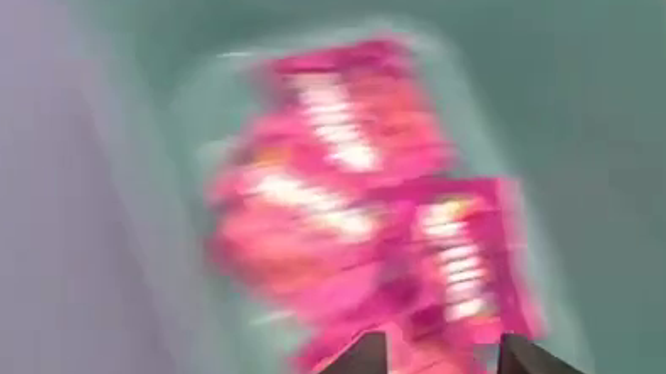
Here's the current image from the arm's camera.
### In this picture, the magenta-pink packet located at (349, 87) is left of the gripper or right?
left

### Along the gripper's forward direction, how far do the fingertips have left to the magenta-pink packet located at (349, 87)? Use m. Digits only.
0.186

